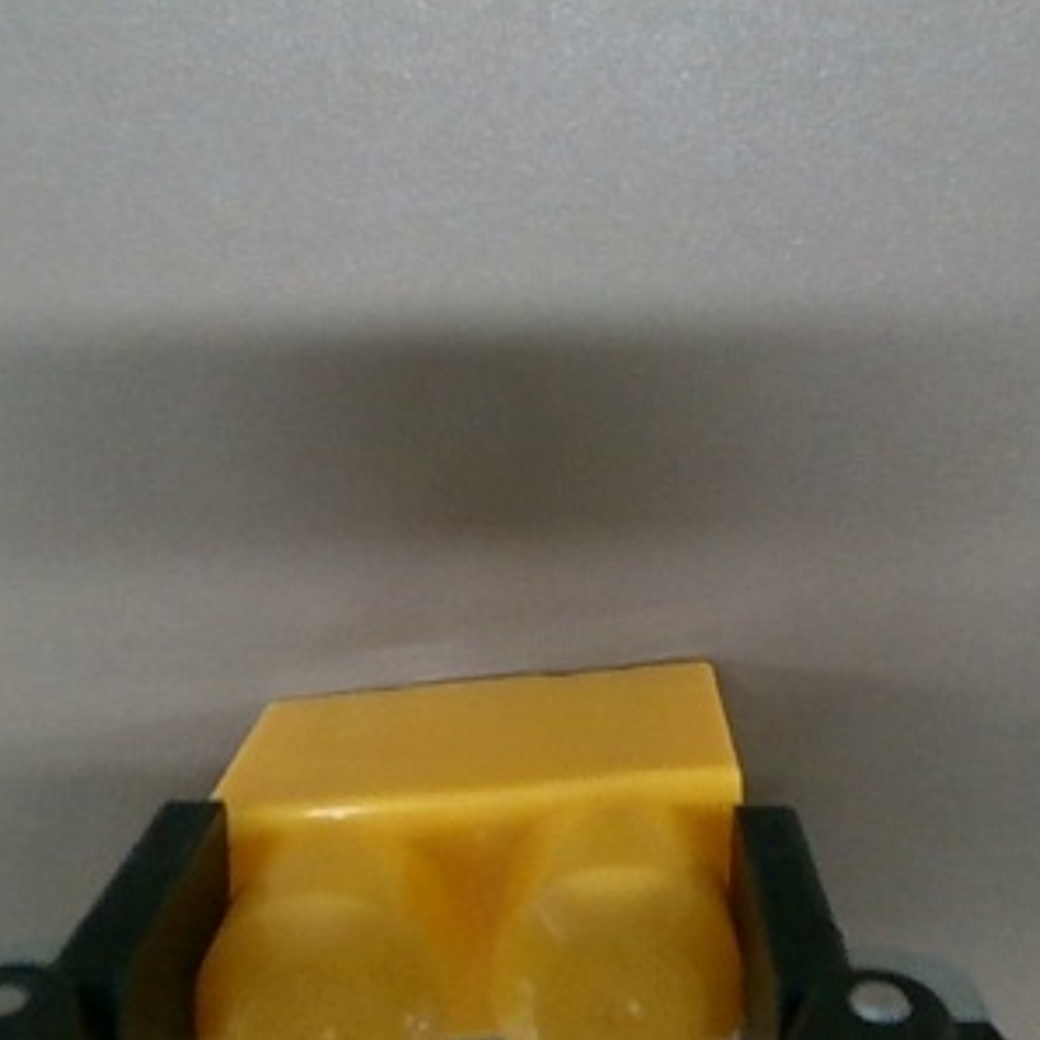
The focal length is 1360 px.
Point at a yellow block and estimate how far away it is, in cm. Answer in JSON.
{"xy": [469, 860], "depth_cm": 15.6}
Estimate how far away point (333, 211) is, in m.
0.179
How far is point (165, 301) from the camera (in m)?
0.180
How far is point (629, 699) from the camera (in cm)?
17.8
